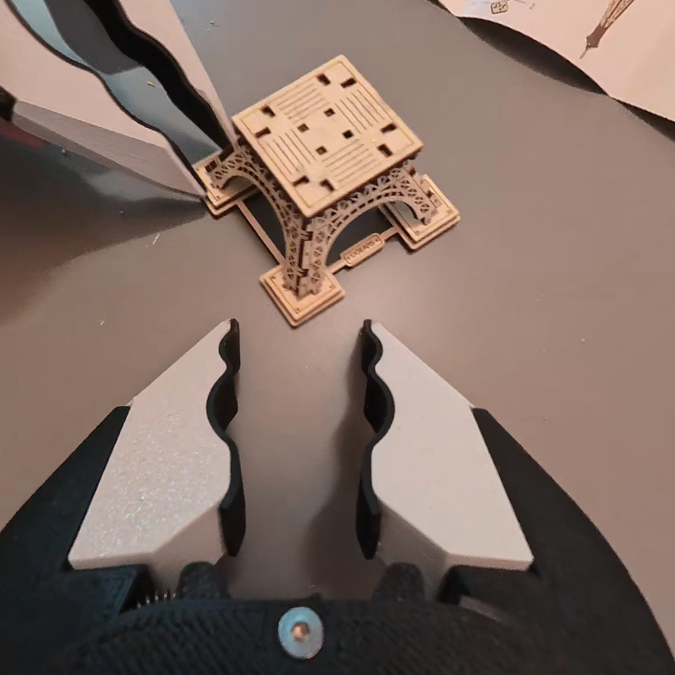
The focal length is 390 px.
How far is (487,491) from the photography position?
0.242ft

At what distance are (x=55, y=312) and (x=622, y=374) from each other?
0.224 m

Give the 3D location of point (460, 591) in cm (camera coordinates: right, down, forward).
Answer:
(1.9, 4.0, 6.1)

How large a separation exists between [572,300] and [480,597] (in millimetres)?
145

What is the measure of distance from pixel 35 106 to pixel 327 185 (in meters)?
0.090

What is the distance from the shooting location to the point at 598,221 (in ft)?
0.600

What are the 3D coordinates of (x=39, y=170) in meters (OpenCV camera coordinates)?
(-0.131, -0.072, 0.164)

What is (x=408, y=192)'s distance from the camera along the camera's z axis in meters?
0.151

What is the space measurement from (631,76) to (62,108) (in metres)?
0.234

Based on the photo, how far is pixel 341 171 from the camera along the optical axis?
133 millimetres

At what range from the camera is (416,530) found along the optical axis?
2.57 inches

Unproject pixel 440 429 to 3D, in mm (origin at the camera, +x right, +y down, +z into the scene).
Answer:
(22, 20, 87)

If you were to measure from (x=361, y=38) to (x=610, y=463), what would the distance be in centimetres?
21.6

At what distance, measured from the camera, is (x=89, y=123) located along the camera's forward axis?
122 millimetres

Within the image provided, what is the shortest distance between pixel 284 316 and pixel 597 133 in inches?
6.55

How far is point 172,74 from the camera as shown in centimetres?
14.1

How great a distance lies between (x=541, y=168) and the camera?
188 mm

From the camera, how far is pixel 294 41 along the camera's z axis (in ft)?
0.648
